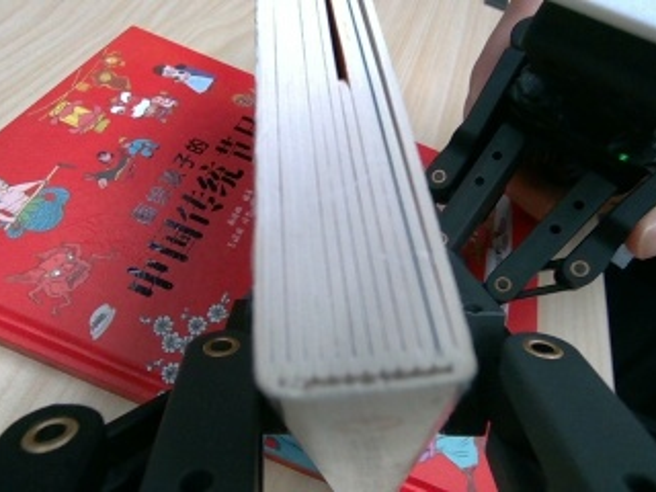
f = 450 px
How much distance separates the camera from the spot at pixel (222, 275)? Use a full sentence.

From the viewpoint of this photo, the spot at pixel (222, 275) is 0.172m away.

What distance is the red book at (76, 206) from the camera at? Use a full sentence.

The camera depth at the red book at (76, 206) is 0.173m.

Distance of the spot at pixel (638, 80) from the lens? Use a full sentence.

The camera depth at the spot at pixel (638, 80) is 0.118m.

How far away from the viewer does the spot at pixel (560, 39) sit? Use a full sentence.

In camera coordinates, the spot at pixel (560, 39) has a depth of 0.125m.

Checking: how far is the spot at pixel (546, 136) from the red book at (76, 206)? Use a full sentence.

A straight line from the spot at pixel (546, 136) to the red book at (76, 206) would be 0.174m long.

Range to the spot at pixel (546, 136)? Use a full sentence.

Judging by eye, the spot at pixel (546, 136) is 0.148m from the camera.

